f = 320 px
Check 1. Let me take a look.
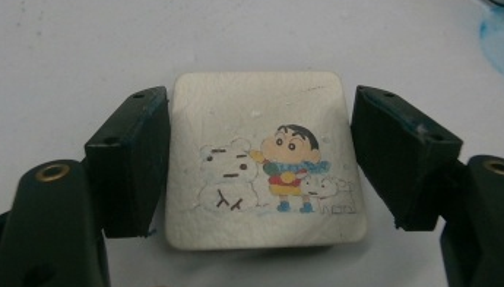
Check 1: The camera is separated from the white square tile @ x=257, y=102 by 10 centimeters.
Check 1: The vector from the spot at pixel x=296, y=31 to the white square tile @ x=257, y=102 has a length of 5 centimeters.
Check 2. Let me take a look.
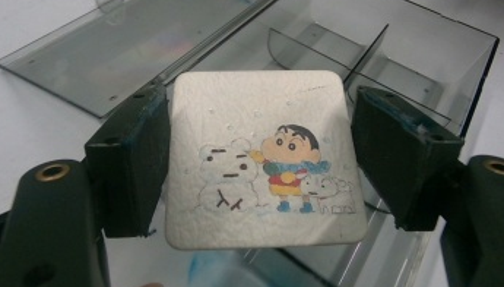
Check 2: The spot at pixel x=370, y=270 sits 15 centimeters from the camera.
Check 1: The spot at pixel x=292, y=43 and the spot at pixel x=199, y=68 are 4 centimeters apart.
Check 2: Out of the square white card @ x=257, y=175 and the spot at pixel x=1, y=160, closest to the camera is the square white card @ x=257, y=175.
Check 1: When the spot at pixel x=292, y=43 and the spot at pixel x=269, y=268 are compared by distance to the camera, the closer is the spot at pixel x=269, y=268.
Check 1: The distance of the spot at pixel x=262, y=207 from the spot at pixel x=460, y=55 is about 11 centimeters.
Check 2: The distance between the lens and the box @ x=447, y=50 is 21 centimeters.
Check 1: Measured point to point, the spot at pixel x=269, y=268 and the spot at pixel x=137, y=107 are 6 centimeters apart.
